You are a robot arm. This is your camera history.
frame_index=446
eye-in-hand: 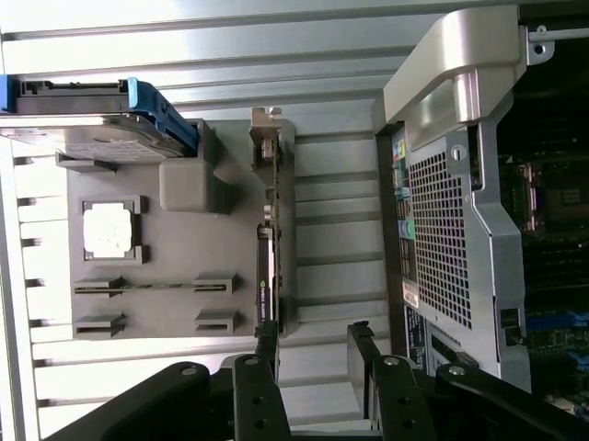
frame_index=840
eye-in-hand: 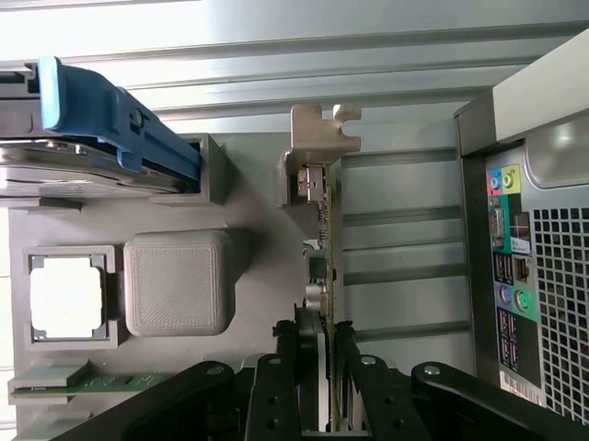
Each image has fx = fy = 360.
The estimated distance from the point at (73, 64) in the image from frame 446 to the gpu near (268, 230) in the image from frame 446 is 0.266 m.
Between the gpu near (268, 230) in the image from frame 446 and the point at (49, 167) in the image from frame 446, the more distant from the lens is the point at (49, 167) in the image from frame 446.
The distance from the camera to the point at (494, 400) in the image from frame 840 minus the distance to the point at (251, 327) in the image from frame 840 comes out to -0.153 m.
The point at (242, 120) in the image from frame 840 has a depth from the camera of 0.243 m.
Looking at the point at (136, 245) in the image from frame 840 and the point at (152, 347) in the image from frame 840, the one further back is the point at (152, 347) in the image from frame 840.
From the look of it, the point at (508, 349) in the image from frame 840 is 0.219 m from the camera.
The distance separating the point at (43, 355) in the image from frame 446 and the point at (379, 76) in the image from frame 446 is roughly 0.432 m.
